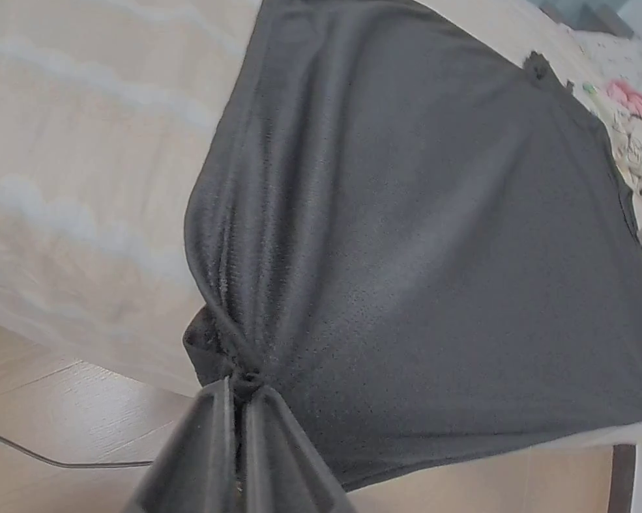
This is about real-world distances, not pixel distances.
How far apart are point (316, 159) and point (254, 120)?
0.128 ft

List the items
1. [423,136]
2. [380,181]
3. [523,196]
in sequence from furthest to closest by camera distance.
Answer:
[523,196] > [423,136] > [380,181]

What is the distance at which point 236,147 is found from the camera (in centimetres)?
15.6

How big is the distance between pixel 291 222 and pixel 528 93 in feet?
1.413

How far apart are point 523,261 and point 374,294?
5.78 inches

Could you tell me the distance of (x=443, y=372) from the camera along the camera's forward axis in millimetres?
194

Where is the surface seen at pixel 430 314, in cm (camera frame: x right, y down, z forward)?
(6.3, 3.4, 19.8)

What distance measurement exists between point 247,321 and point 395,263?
9.1 centimetres

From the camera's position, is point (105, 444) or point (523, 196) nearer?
point (523, 196)

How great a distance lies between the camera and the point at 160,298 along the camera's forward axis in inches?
5.38

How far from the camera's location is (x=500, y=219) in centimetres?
24.8

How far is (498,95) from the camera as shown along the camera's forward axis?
34.3cm

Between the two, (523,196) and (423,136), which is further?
(523,196)

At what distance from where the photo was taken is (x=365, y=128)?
20.6 centimetres

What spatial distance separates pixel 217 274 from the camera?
0.136m

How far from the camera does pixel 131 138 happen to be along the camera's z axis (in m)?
0.135

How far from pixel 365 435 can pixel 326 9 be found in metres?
0.309

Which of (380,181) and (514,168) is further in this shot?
(514,168)

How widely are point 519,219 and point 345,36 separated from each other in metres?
0.199

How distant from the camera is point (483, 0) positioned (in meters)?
0.607

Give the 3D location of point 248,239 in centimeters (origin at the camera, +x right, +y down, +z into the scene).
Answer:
(-3.1, -0.7, 14.5)

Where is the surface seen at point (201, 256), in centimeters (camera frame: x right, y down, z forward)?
(-4.8, 0.1, 13.3)

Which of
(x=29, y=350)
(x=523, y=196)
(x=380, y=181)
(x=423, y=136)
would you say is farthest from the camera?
(x=29, y=350)
